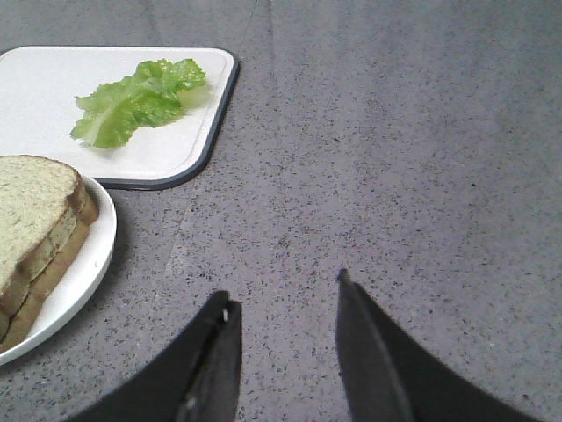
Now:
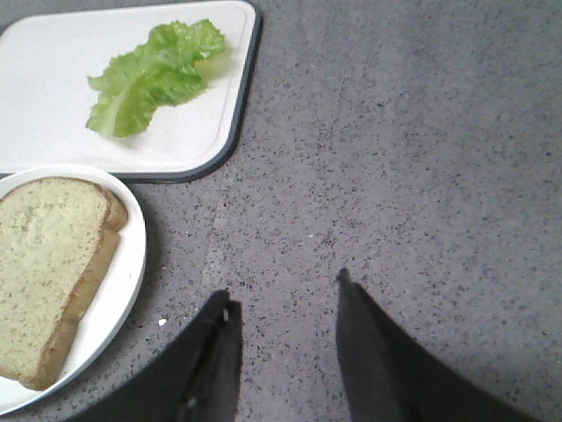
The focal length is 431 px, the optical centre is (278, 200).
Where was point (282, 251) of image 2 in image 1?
[241, 250]
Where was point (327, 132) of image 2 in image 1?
[290, 157]
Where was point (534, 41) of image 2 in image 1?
[465, 100]
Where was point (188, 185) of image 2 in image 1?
[159, 192]
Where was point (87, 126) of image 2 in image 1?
[70, 134]
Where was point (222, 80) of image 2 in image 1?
[199, 110]
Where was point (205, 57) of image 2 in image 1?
[187, 87]
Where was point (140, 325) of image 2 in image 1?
[101, 308]
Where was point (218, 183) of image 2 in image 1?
[187, 192]
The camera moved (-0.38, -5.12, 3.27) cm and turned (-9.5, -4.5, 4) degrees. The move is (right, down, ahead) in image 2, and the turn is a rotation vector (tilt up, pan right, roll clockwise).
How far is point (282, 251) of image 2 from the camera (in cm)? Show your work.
In image 1: (241, 250)
Lens distortion: small
With the camera's turn undone = (241, 250) rotated by (9.5, 4.5, -4) degrees = (276, 180)
Shift in y = 180 − 251 = -71 px
Pixels from centre = 180 − 200 = -20 px
Depth = (focal length × move down − pixels from centre × move ahead) ÷ shift = (431 × (-5.12) − (-20) × 3.27) ÷ (-71) = (-2206.72 − (-65.4)) ÷ (-71) = -2141.32 ÷ (-71) = 30.2 cm
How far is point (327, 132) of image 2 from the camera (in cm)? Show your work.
In image 1: (290, 157)
Lens distortion: small
With the camera's turn undone = (290, 157) rotated by (9.5, 4.5, -4) degrees = (319, 81)
Shift in y = 81 − 132 = -51 px
Pixels from centre = 81 − 200 = -119 px
Depth = (focal length × move down − pixels from centre × move ahead) ÷ shift = (431 × (-5.12) − (-119) × 3.27) ÷ (-51) = (-2206.72 − (-389.13)) ÷ (-51) = -1817.59 ÷ (-51) = 35.6 cm
